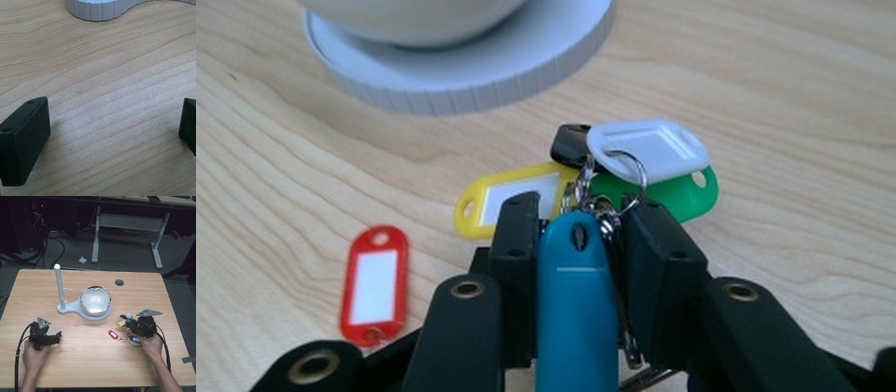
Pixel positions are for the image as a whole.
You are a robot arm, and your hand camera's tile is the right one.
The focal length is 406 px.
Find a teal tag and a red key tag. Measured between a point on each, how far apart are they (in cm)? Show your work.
Teal tag: at (576, 316), depth ≈ 8.3 cm
Red key tag: at (375, 281), depth ≈ 14.4 cm
Difference across the image ≈ 6.7 cm
Depth difference = 14.4 - 8.3 = 6.1 cm
Straight-line distance = √(difference across the image² + depth difference²) = √(6.7² + 6.1²) = 9.1 cm
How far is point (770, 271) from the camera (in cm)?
14.2
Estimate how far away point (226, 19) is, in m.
0.24
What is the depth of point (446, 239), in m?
0.16
